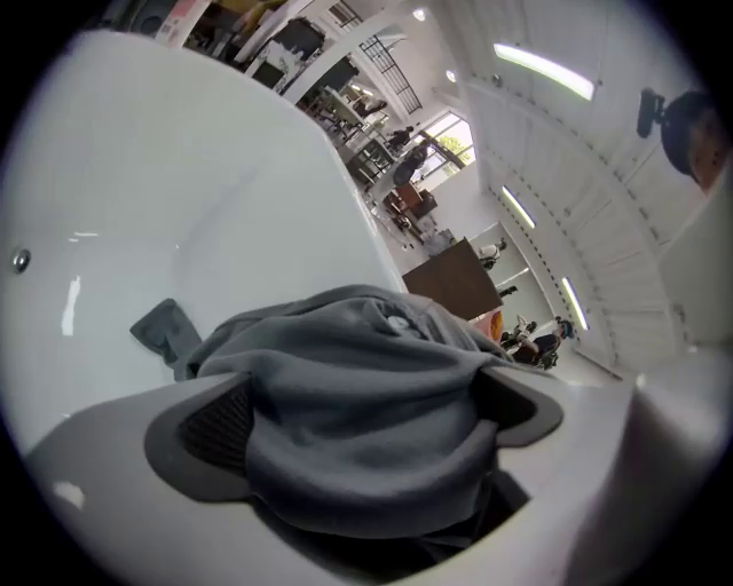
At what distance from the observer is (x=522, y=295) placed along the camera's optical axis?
13.479 ft

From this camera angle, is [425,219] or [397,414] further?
[425,219]

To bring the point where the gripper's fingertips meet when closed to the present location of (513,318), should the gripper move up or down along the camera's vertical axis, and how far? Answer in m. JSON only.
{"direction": "down", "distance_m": 0.767}

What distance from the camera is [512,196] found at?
9.374 ft

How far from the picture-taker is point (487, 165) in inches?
132.99

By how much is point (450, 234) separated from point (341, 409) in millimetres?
5710

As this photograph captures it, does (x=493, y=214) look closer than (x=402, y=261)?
No

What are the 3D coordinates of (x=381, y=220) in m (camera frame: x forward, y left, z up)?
(2.637, -0.183, 1.126)

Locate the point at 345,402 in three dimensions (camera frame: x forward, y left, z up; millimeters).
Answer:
(67, 11, -49)

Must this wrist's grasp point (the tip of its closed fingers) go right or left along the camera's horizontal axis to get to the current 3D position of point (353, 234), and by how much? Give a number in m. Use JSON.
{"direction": "left", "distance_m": 0.028}

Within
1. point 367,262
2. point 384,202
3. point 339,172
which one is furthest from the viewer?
point 384,202

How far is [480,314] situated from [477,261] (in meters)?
0.31

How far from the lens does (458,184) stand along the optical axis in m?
4.81

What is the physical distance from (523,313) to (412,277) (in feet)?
16.89

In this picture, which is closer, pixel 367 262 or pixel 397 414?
pixel 397 414

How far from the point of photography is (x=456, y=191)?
4849 millimetres

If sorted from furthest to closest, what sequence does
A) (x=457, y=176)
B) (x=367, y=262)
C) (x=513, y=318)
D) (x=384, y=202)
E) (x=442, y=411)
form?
1. (x=457, y=176)
2. (x=513, y=318)
3. (x=384, y=202)
4. (x=367, y=262)
5. (x=442, y=411)

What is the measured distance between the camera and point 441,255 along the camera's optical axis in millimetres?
1042

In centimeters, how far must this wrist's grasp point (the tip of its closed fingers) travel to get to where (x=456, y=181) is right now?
663.2

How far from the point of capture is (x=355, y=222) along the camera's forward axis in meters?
0.20

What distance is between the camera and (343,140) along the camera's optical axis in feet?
7.62

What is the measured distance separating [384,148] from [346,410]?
3.32 meters

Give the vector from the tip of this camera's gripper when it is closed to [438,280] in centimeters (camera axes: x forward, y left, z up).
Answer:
(93.5, -41.7, 11.5)

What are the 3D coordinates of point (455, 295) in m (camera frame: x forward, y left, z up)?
(0.979, -0.510, -0.031)

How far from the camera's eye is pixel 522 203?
9.717ft

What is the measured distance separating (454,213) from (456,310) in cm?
518.2

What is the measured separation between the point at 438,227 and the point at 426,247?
935 millimetres
